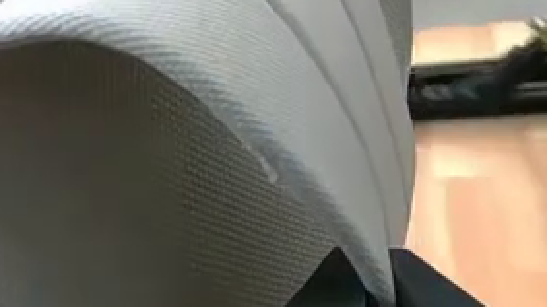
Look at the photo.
Based on this photo, what's the distance between the point at (544, 35) and the point at (82, 247) in meters? Return JSON.
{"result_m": 0.462}
Distance from the point at (429, 35) to the point at (179, 255) in meters? Return JSON.
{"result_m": 0.662}
The point at (156, 129) or the point at (509, 218): which one is nearer the camera? Return JSON.
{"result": "point at (156, 129)"}
Report the depth value at the point at (179, 255). (in meters) Return JSON.
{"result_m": 0.141}
